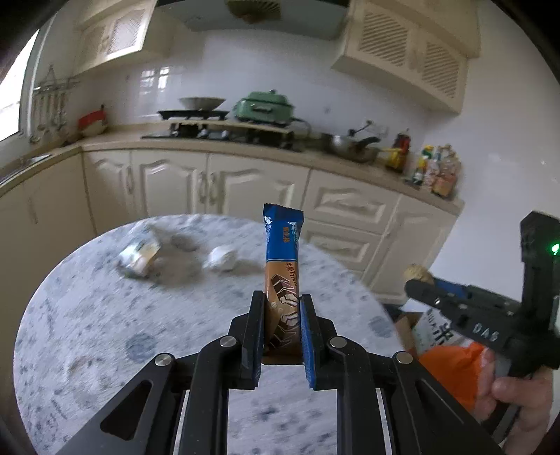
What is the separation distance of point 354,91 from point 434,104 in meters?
0.504

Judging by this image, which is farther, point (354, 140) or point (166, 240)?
point (354, 140)

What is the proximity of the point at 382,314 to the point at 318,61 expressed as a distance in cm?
137.1

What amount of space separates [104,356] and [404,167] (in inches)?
57.29

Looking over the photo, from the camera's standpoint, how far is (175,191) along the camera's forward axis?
0.904 meters

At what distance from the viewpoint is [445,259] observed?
3.023 ft

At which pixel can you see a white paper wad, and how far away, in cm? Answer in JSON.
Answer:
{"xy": [220, 257], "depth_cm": 31.9}

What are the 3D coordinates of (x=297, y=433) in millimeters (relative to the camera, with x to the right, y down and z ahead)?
(20, 173, 151)

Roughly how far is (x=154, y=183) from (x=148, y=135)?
0.900ft

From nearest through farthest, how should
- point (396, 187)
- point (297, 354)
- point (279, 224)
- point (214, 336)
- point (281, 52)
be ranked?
point (297, 354)
point (279, 224)
point (214, 336)
point (396, 187)
point (281, 52)

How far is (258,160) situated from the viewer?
32.09 inches

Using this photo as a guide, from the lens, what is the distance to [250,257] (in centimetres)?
36.5

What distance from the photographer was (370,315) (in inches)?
11.60

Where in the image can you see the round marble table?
[87, 315]

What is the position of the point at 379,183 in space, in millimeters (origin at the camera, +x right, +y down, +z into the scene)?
(423, -250, 824)

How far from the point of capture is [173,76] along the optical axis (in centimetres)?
104.4

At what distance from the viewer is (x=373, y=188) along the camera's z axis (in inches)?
33.06

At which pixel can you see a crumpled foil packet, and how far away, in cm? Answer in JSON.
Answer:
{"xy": [140, 255], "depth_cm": 28.8}

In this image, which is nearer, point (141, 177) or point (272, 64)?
point (141, 177)

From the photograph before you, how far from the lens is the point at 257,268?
344 mm
